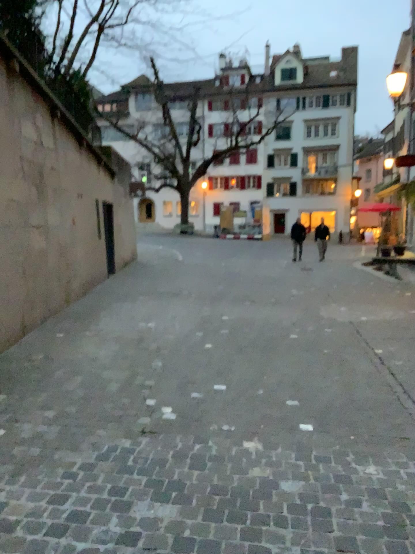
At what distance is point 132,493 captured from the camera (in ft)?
7.55

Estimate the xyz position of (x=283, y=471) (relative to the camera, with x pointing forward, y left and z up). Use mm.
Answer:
(2533, -419, -1099)

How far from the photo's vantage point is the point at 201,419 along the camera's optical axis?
10.4ft

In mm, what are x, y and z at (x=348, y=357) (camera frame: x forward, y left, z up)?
(4668, -1428, -869)

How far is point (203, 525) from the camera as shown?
209cm

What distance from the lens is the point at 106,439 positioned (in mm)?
2834

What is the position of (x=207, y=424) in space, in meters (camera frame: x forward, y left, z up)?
(3.10, -0.01, -1.03)

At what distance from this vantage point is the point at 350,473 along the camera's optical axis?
2529 millimetres

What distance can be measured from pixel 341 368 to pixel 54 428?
2.64 m

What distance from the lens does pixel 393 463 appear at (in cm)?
266

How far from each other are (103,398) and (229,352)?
1620 millimetres

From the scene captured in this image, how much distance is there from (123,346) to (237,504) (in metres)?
2.78

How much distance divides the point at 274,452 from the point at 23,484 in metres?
1.39

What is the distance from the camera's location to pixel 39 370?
4039 millimetres

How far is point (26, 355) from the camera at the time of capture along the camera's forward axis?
4453 millimetres

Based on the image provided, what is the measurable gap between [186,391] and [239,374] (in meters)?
0.65

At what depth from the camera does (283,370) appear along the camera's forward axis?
4254 millimetres
